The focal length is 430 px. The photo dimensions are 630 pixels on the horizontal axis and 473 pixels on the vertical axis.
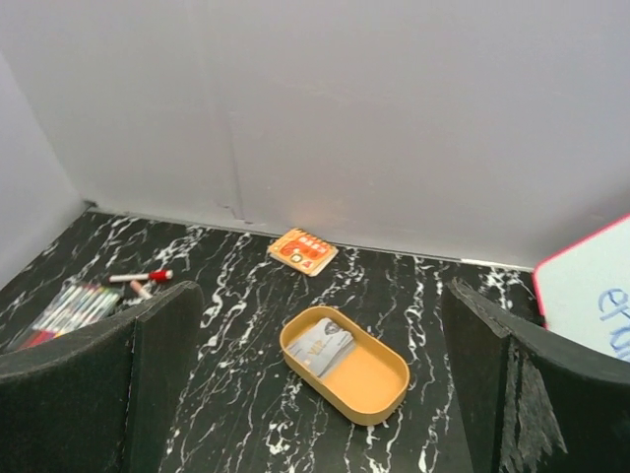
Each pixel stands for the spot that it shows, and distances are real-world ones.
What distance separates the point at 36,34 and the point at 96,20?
0.13m

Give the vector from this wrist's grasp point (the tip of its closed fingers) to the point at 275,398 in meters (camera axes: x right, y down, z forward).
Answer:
(-0.056, 0.204, 0.438)

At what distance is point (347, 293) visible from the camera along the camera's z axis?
723mm

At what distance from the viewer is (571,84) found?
55.1 cm

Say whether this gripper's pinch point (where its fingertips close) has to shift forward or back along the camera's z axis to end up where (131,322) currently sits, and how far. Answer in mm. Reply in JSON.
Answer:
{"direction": "back", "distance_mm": 46}

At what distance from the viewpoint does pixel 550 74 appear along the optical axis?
0.55 m

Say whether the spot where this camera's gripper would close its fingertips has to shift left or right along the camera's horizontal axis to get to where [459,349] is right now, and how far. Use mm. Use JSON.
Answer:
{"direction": "right", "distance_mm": 41}

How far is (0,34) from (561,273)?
101.3 centimetres

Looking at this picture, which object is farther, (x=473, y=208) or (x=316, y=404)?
(x=473, y=208)

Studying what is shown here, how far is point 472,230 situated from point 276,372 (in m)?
0.41

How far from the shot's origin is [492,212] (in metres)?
0.71

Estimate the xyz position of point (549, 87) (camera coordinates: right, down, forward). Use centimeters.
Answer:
(32.0, -20.3, 56.1)

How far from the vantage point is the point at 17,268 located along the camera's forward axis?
0.82 m

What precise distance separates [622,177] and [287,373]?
0.57 meters

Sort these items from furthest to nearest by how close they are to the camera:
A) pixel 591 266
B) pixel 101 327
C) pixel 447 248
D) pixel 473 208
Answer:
pixel 447 248 → pixel 473 208 → pixel 591 266 → pixel 101 327

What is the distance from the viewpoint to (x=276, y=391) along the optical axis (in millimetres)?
594

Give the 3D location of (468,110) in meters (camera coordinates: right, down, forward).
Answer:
(0.225, -0.184, 0.614)

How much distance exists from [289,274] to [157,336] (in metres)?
0.65

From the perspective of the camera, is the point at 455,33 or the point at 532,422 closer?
the point at 532,422

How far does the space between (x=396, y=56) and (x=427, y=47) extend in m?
0.04

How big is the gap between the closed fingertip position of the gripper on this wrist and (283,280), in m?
0.61

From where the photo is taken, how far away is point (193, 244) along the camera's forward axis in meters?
0.84

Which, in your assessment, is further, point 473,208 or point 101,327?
point 473,208

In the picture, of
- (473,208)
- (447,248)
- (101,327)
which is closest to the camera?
(101,327)

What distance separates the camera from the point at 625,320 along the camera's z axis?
20.24 inches

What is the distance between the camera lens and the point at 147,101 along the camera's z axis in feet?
2.52

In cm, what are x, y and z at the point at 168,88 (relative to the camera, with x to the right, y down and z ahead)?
(-24.6, -25.1, 73.9)
